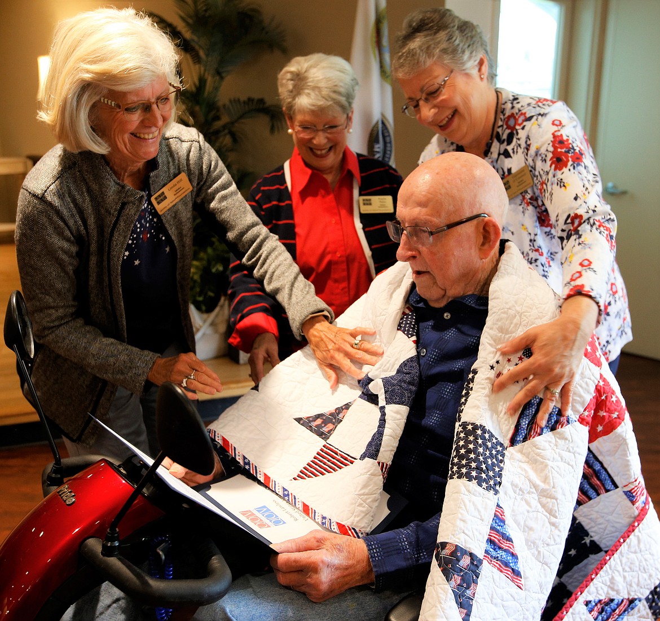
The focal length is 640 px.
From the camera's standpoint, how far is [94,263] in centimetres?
173

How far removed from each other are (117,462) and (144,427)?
0.73 meters

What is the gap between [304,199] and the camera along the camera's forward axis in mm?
2348

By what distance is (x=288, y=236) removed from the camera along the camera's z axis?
230 centimetres

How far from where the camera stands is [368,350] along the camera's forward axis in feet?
5.82

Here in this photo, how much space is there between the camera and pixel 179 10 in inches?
193

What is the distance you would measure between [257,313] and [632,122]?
414 centimetres

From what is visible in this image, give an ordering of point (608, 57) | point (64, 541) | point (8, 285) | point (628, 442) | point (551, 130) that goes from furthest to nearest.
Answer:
point (608, 57)
point (8, 285)
point (551, 130)
point (628, 442)
point (64, 541)

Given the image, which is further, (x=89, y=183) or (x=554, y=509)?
(x=89, y=183)

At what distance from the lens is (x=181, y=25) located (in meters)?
4.98

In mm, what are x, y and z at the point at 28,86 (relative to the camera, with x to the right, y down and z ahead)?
(-1747, -1297, 3686)

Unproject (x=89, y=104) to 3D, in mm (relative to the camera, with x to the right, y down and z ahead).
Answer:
(-601, -517, 1592)

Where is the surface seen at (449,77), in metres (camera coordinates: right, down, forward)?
(0.37, -0.72, 1.97)

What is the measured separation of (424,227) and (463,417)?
0.46 metres

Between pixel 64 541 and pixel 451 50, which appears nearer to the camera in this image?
pixel 64 541

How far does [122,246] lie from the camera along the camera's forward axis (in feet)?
5.70

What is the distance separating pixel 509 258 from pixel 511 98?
725mm

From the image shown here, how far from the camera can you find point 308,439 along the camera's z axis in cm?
170

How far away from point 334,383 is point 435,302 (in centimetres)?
37

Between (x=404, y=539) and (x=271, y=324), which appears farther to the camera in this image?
(x=271, y=324)

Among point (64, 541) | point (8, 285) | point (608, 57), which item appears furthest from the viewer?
point (608, 57)

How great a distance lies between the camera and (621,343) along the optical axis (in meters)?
2.10

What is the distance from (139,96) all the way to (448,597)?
53.8 inches
